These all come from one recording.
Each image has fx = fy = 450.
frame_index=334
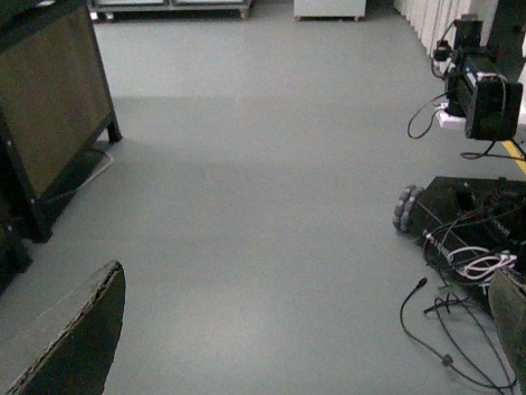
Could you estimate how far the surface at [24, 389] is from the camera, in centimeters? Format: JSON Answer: {"estimate_cm": 6.7}
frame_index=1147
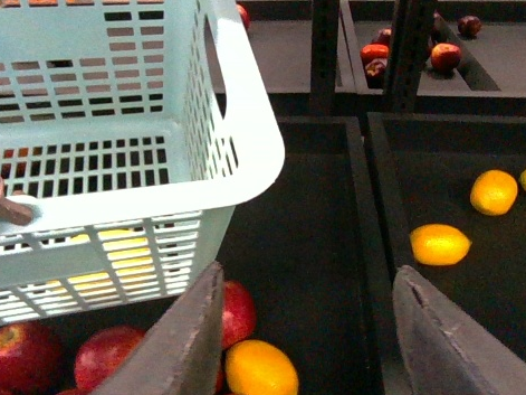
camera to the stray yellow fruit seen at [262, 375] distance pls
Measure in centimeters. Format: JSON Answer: {"estimate_cm": 44.3}
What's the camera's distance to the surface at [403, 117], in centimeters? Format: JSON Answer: {"estimate_cm": 81.4}
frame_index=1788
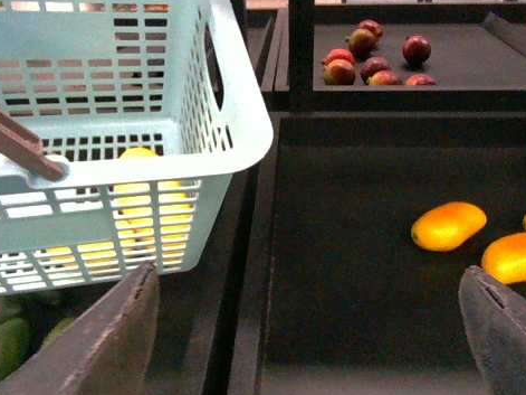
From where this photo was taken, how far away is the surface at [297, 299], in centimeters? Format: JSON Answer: {"estimate_cm": 59.4}
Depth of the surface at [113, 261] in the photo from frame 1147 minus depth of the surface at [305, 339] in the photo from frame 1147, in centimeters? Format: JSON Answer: {"estimate_cm": -28.0}
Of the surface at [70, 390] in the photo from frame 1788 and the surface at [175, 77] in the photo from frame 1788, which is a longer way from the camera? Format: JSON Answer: {"estimate": "surface at [175, 77] in the photo from frame 1788"}
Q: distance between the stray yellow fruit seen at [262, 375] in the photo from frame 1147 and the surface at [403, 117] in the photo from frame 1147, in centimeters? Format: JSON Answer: {"estimate_cm": 55.6}
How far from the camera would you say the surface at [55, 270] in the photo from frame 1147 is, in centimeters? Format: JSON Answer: {"estimate_cm": 25.4}
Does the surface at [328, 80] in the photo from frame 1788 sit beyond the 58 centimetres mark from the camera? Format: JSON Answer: {"estimate": true}
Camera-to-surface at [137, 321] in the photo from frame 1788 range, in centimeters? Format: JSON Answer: {"estimate_cm": 8.7}
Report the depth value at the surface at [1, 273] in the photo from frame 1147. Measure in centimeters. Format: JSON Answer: {"estimate_cm": 24.4}
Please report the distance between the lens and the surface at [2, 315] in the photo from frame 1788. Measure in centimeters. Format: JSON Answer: {"estimate_cm": 52.5}
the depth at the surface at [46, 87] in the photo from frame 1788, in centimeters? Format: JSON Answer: {"estimate_cm": 47.5}
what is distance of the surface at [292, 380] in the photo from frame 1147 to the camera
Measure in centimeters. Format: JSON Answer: {"estimate_cm": 44.6}
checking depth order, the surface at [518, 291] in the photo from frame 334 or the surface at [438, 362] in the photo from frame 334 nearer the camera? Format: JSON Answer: {"estimate": "surface at [518, 291] in the photo from frame 334"}
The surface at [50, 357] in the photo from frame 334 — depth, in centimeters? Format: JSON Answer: {"estimate_cm": 7.2}
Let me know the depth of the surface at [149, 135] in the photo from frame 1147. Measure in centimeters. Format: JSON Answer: {"estimate_cm": 46.7}
